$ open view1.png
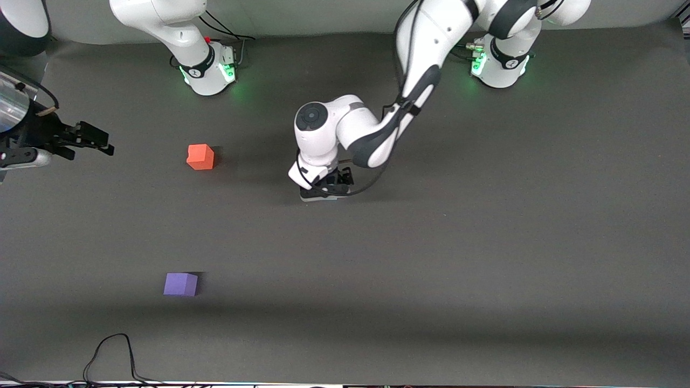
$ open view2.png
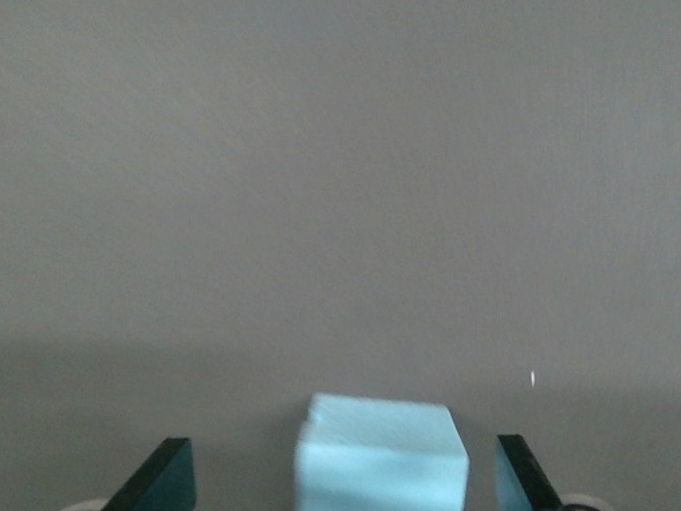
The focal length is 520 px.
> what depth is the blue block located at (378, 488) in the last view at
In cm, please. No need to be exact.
16
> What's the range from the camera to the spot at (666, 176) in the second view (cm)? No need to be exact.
20
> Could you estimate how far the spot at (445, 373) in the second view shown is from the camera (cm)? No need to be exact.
21
